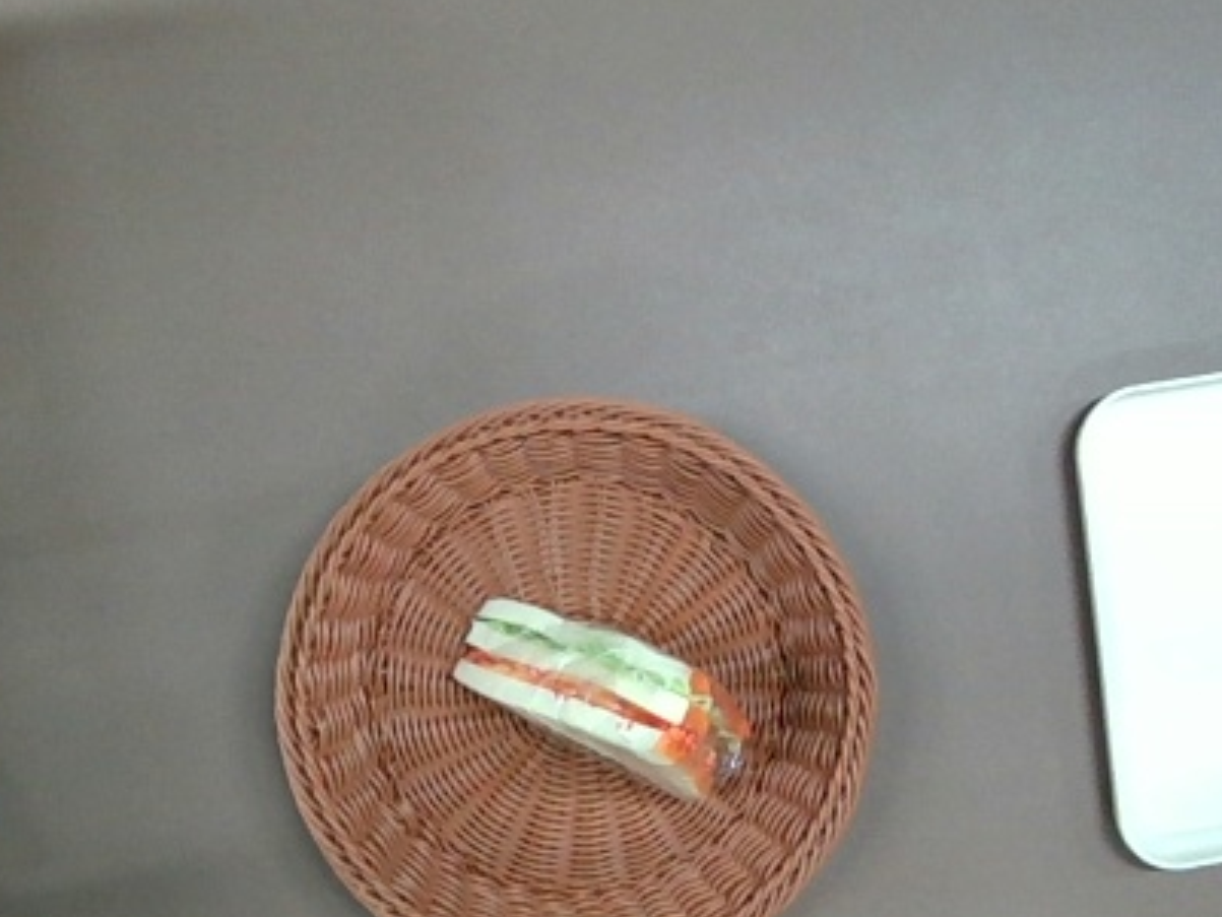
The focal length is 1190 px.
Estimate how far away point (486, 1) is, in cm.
59.8
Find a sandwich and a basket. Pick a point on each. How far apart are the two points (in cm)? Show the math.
Sandwich: at (607, 699), depth ~ 52.0 cm
Basket: at (376, 805), depth ~ 60.9 cm
Gap in the image plane ~ 13.3 cm
Depth gap = 60.9 - 52.0 = 8.9 cm
Straight-line distance = sqrt(gap in the image plane**2 + depth gap**2) = sqrt(13.3**2 + 8.9**2) = 16.0 cm
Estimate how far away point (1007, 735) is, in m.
0.646
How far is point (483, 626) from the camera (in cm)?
59.0
